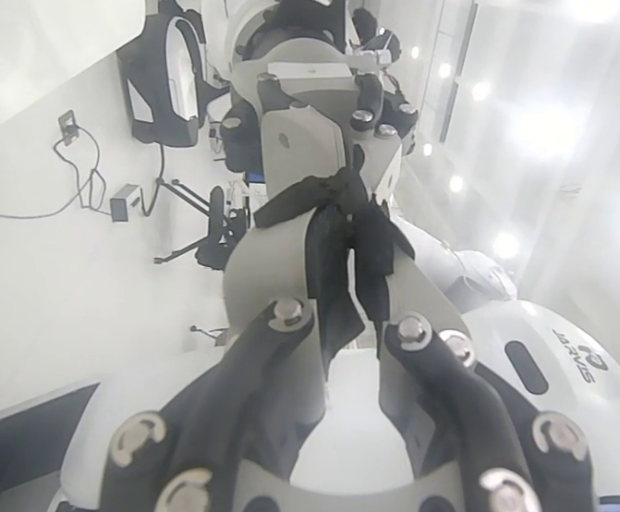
the spot at pixel (481, 111) distance from viewpoint (cm):
577.3
the spot at pixel (610, 503) distance from viewpoint (cm):
36.1
the spot at pixel (540, 24) distance from viewpoint (cm):
471.6
